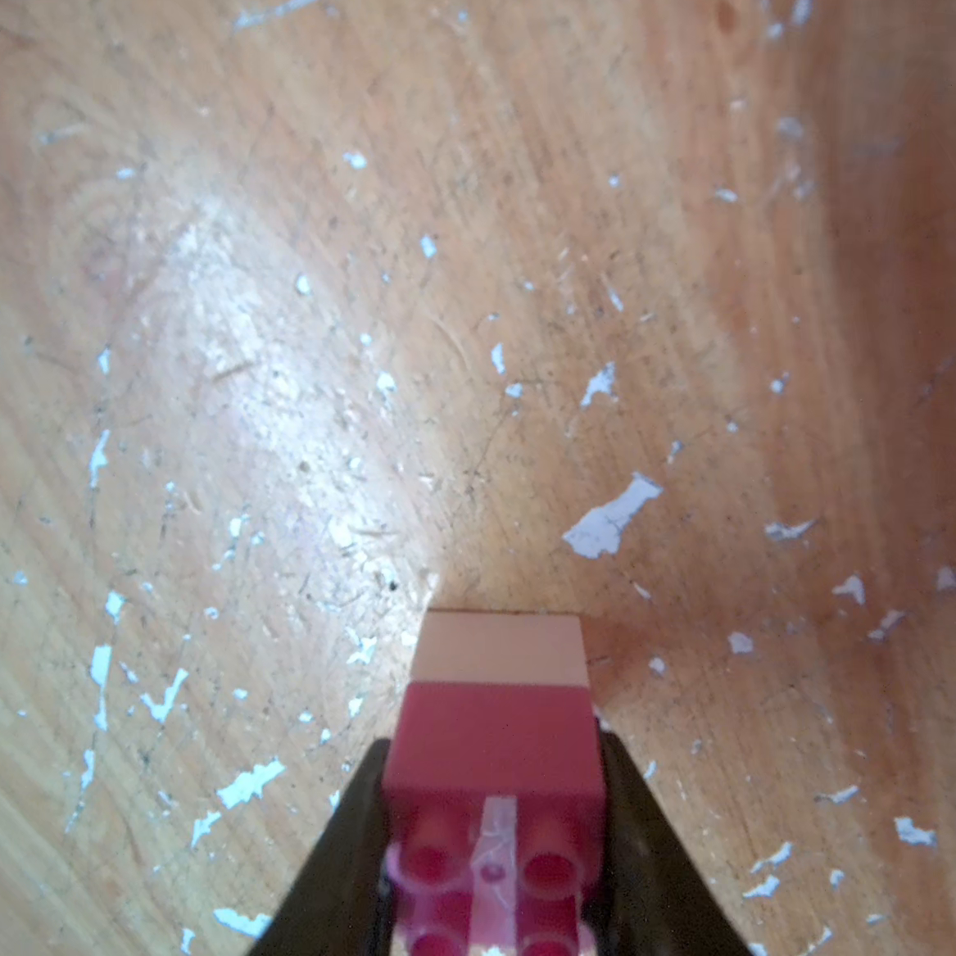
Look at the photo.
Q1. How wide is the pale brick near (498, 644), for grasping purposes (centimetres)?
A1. 1.2 centimetres

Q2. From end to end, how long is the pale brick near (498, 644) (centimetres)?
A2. 2.9 centimetres

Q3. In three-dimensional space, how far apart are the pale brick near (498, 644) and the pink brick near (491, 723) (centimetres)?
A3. 1.5 centimetres

